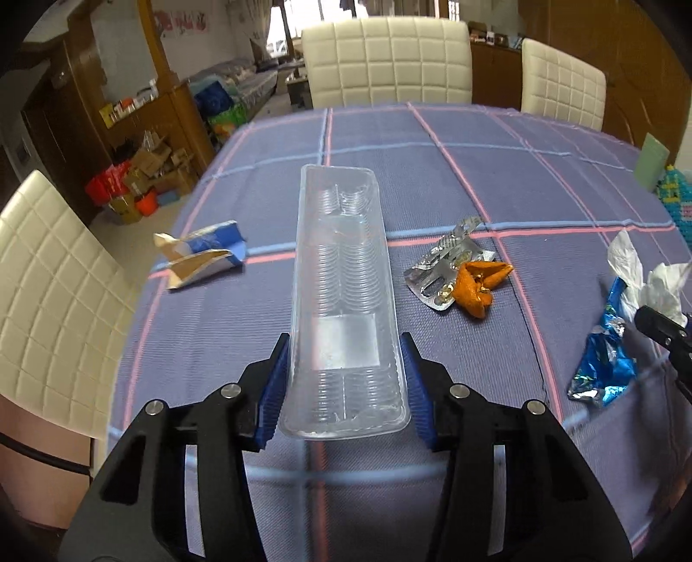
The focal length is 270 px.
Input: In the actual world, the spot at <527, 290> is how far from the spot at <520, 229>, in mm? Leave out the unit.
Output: 69
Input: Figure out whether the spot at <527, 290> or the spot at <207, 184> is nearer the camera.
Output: spot at <527, 290>
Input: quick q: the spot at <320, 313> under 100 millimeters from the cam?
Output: no
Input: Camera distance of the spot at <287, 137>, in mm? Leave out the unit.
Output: 371
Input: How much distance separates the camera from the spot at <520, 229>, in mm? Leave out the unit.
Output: 204
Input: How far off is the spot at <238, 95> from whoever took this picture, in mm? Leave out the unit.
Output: 2316
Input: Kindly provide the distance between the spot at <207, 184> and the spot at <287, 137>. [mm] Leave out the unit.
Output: 146
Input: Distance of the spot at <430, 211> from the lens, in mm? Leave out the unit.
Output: 229
